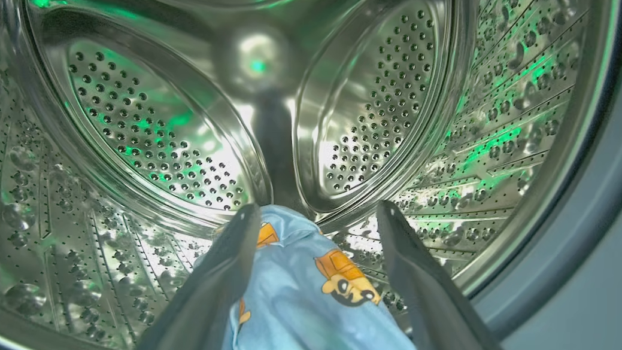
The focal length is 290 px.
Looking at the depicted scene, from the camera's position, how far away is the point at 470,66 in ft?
1.10

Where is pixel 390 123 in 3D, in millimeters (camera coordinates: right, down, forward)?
(116, -75, 417)

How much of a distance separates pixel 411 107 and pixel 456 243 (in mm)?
198

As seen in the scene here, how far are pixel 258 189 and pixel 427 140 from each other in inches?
10.03

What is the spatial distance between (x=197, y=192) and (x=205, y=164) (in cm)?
4.8

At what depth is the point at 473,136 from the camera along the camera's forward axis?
33.1 cm

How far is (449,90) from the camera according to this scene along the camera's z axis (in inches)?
14.47

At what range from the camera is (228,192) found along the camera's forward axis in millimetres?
447

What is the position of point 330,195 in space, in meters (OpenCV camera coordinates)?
(0.030, 0.033, 0.458)

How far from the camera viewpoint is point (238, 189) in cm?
44.8

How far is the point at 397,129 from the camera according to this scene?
42.3 cm

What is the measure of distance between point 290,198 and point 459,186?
0.23 meters

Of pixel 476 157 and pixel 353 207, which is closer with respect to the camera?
pixel 476 157

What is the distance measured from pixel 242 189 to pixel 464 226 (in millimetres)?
300

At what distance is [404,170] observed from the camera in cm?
43.3

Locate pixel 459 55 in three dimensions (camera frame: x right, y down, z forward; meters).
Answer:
(0.185, -0.148, 0.344)

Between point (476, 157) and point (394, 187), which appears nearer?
point (476, 157)

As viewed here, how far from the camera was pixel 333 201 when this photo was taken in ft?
1.51

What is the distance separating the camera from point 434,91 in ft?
1.26

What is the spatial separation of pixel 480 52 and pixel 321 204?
0.29 metres
